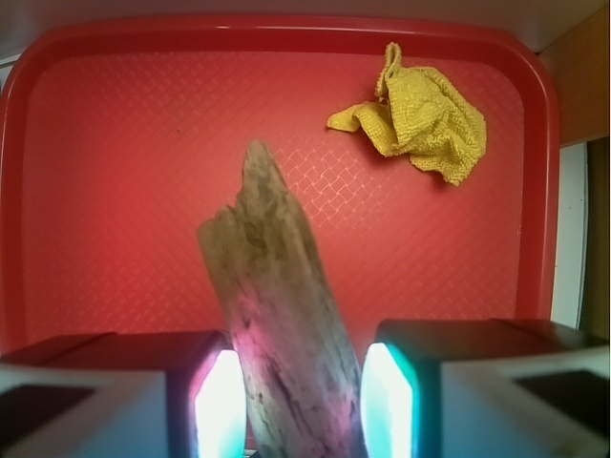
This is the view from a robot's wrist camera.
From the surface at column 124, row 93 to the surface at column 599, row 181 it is 0.367 metres.
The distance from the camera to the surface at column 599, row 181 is 0.221 metres.
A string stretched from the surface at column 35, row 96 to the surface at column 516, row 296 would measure 0.390 metres.
